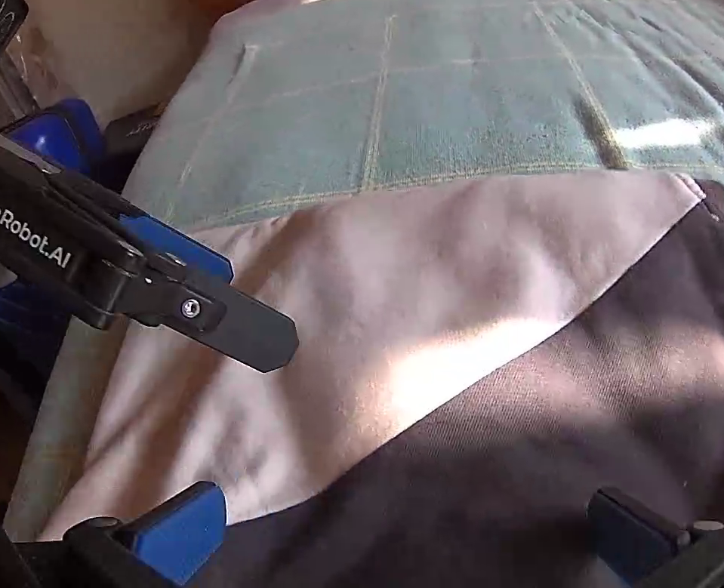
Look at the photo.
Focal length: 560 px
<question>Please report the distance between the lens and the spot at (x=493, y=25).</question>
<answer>49.1 cm</answer>
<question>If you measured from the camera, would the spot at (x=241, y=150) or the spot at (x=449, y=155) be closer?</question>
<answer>The spot at (x=449, y=155)</answer>
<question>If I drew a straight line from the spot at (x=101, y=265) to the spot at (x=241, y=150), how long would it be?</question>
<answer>29.9 cm</answer>
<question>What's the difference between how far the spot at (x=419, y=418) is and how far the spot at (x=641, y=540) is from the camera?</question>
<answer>8.2 cm</answer>
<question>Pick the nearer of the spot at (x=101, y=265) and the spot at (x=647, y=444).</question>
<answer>The spot at (x=101, y=265)</answer>
